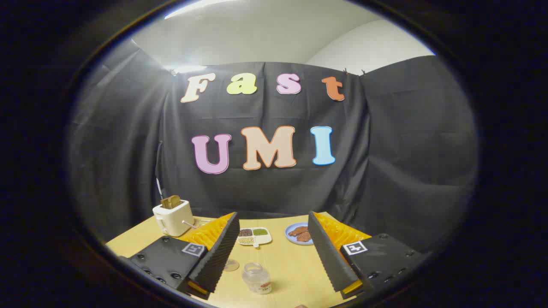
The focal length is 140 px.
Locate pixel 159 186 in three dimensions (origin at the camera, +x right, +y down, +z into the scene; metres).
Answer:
(-0.975, 0.253, 0.831)

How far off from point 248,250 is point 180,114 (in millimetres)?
1188

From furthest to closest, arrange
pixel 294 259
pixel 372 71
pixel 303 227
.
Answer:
pixel 372 71, pixel 303 227, pixel 294 259

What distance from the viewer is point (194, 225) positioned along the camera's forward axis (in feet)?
1.957

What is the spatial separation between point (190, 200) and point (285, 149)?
0.855 metres

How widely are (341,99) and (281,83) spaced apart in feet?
1.606

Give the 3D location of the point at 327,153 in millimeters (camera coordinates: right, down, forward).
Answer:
(345, -49, 923)

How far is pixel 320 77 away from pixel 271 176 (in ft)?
3.269

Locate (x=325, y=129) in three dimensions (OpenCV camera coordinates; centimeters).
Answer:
(33.6, -23.9, 92.4)

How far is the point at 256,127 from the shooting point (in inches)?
36.33

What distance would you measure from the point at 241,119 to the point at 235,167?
1.268 feet

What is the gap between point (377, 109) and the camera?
2.526 feet

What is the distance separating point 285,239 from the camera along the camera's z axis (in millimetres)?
537

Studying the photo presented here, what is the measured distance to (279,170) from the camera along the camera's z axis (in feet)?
3.047

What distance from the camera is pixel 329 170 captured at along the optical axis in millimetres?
915

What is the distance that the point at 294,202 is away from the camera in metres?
0.921

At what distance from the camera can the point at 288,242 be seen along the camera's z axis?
51.3 centimetres

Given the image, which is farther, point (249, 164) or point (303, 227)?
point (249, 164)

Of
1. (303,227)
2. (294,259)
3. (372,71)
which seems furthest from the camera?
(372,71)

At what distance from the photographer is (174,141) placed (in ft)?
2.934

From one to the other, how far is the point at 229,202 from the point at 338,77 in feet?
4.768

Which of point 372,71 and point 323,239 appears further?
point 372,71
